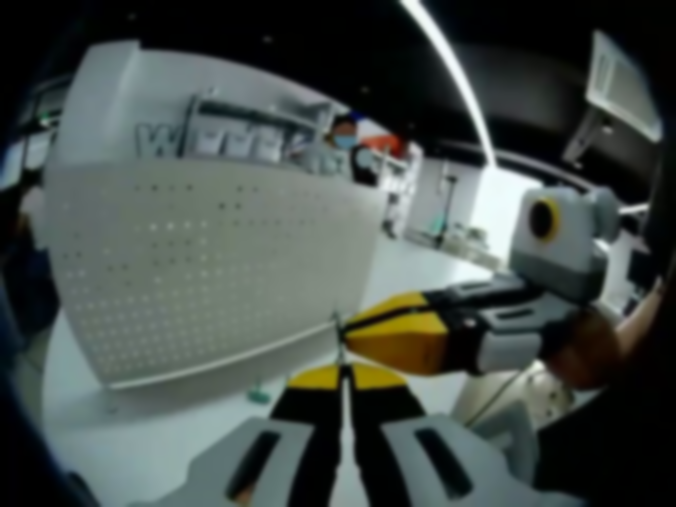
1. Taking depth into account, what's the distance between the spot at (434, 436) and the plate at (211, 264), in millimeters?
344 millimeters
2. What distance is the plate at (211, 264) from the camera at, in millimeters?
302 millimeters
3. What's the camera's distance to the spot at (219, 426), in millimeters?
239 millimeters
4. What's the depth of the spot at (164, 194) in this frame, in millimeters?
214 millimeters
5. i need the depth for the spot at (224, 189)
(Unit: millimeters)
277 millimeters
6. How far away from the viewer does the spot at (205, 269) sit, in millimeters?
296 millimeters
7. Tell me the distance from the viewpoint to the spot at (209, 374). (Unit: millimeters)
331 millimeters
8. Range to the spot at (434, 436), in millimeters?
43 millimeters
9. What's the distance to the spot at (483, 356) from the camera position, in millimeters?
78 millimeters
